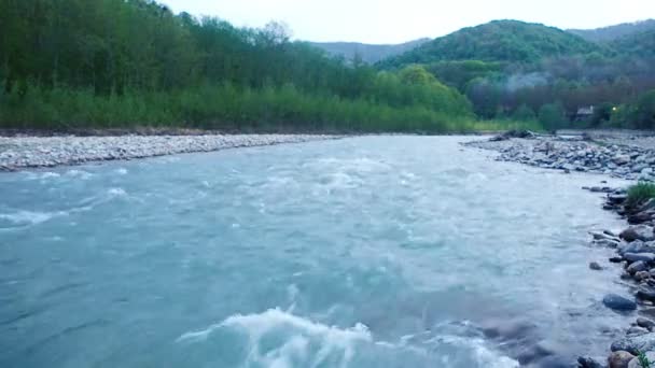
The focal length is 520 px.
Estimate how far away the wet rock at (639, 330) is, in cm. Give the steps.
Endpoints: (626, 331), (649, 331)
Actual size ~ 20.7 cm
Size in the image = 649 - 626 = 23 px
Distance = focal length * actual size / size in the image = 520 * 20.7 / 23 = 468.0 cm
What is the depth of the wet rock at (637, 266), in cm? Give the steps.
Endpoints: (626, 270), (646, 263)
Actual size ~ 26.1 cm
Size in the image = sqrt((646 - 626)**2 + (270 - 263)**2) = 21 px
Distance = focal length * actual size / size in the image = 520 * 26.1 / 21 = 646.3 cm
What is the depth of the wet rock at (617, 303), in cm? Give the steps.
Endpoints: (602, 298), (636, 307)
Actual size ~ 35.5 cm
Size in the image = sqrt((636 - 602)**2 + (307 - 298)**2) = 35 px
Distance = focal length * actual size / size in the image = 520 * 35.5 / 35 = 527.4 cm
